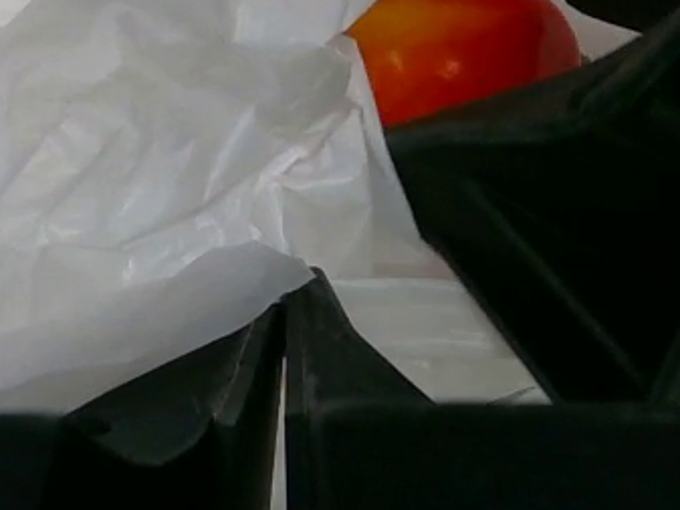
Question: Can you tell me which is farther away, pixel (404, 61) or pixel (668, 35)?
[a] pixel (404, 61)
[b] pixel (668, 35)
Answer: a

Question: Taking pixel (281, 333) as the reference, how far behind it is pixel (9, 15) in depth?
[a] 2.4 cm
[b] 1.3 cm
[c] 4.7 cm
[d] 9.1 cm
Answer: d

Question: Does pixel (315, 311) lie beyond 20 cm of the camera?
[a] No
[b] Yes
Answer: a

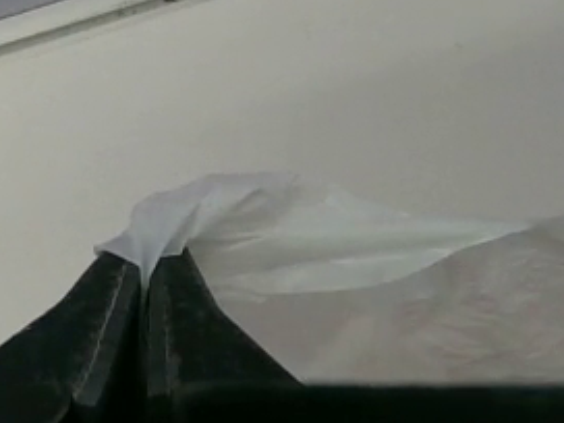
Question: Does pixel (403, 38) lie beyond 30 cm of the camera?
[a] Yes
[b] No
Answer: a

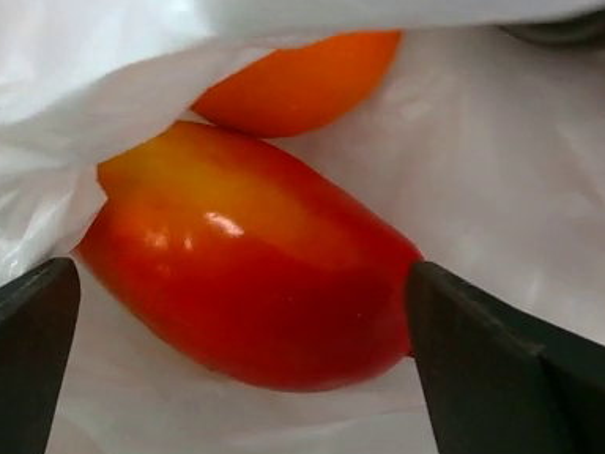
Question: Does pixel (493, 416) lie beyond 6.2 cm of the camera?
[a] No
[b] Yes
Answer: b

